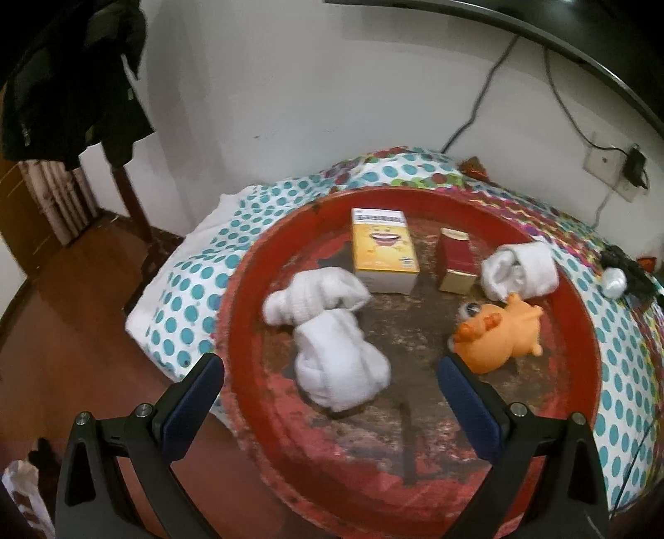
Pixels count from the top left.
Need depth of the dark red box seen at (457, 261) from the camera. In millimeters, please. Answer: Maybe 204 millimeters.
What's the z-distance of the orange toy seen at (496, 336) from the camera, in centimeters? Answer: That's 13.7 centimeters.
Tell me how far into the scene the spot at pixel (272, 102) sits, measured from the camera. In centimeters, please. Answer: Close to 47.5 centimeters.
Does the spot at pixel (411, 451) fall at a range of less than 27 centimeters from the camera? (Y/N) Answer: Y
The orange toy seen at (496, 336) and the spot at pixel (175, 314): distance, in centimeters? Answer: Around 39.9 centimeters, point to point.
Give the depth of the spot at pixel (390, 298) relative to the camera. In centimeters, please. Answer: That's 21.4 centimeters.
